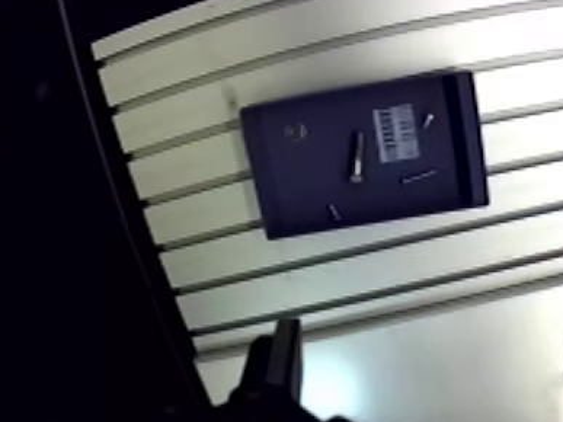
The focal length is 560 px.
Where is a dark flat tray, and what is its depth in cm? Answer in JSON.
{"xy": [293, 182], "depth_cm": 52.3}
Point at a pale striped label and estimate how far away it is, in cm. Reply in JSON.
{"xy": [392, 128], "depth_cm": 50.2}
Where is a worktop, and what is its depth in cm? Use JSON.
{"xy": [528, 269], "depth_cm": 55.4}
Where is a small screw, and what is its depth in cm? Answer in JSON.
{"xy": [429, 121], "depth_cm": 49.6}
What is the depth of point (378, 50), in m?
0.483
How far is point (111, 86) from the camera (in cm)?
49.9
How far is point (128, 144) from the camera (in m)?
0.519
